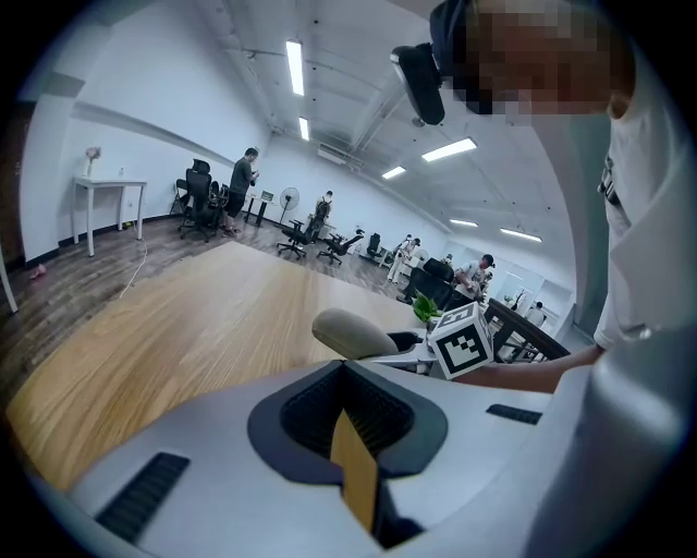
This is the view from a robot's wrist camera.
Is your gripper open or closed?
Your gripper looks open, with a gap between its jaws.
Distance from camera to the spot at pixel <474, 180>: does it exceed 2 m? (yes/no)
Yes.
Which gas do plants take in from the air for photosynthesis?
Plants take in carbon dioxide for photosynthesis.
Is it the spot at pixel <322, 156> or the spot at pixel <193, 278> that's closer to the camera?
The spot at pixel <193, 278>.
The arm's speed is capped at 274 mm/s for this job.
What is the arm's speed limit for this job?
The arm's speed limit is 274 mm/s.
How much farther from the camera is the spot at pixel <333, 176> than the spot at pixel <351, 334>? Round it.
4.6 m.
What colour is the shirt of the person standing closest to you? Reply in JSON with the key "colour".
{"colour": "white"}
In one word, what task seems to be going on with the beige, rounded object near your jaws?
Manipulation
